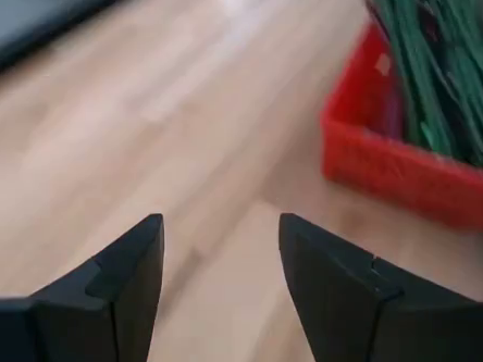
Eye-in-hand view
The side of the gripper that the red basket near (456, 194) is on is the right.
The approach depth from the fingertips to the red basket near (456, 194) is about 8 centimeters.
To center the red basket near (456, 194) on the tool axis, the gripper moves 13 centimeters right and 2 centimeters down.
